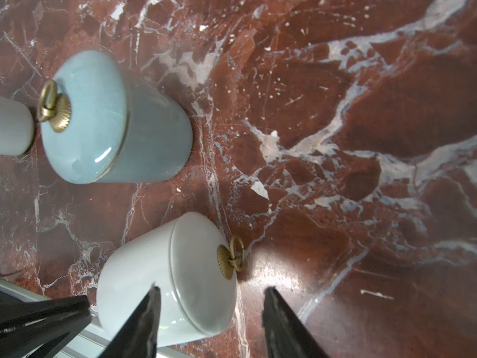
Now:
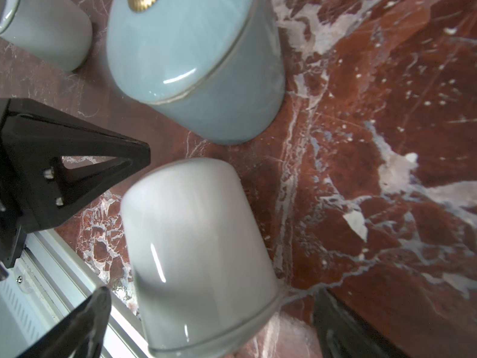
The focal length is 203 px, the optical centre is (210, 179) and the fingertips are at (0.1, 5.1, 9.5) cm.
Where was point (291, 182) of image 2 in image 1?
[213, 178]
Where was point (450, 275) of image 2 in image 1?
[318, 199]
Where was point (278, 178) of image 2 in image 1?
[204, 179]
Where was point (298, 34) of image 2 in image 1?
[184, 74]
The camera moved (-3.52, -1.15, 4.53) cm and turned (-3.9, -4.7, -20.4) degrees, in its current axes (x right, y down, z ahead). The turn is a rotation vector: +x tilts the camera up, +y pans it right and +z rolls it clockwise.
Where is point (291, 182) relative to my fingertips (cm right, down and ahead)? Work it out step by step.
Same point in image 1: (213, 178)
Lens distortion: small
With the camera's turn undone = (213, 178) rotated by (3.9, 4.7, 20.4) degrees = (232, 168)
Disparity in x = 232 - 291 = -59 px
Pixels from centre = 232 - 210 = 22 px
Depth = (focal length × move right - pixels from centre × move ahead) / disparity = (203 × (-3.52) - 22 × 4.53) / (-59) = (-714.56 - 99.66) / (-59) = -814.22 / (-59) = 13.8 cm
Right of the camera = (x - centre x) × depth / focal length = (291 - 210) × 13.8 / 203 = 5.5 cm
Down from the camera = (y - centre y) × depth / focal length = (182 - 179) × 13.8 / 203 = 0.2 cm
From the fingertips = (right, down, depth) - fingertips = (5.5, 0.2, 13.8) - (0.1, 5.1, 9.5) = (5.4, -4.9, 4.3) cm
Between the fingers? no
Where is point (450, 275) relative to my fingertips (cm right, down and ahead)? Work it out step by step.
Same point in image 1: (318, 199)
Lens distortion: small
With the camera's turn undone = (318, 199) rotated by (3.9, 4.7, 20.4) degrees = (327, 227)
Disparity in x = 327 - 450 = -123 px
Pixels from centre = 327 - 210 = 117 px
Depth = (focal length × move right - pixels from centre × move ahead) / disparity = (203 × (-3.52) - 117 × 4.53) / (-123) = (-714.56 - 530.01) / (-123) = -1244.57 / (-123) = 10.1 cm
Right of the camera ≈ 11.9 cm
Down from the camera ≈ 4.4 cm
From the fingertips = (right, down, depth) - fingertips = (11.9, 4.4, 10.1) - (0.1, 5.1, 9.5) = (11.8, -0.7, 0.6) cm
Between the fingers? no
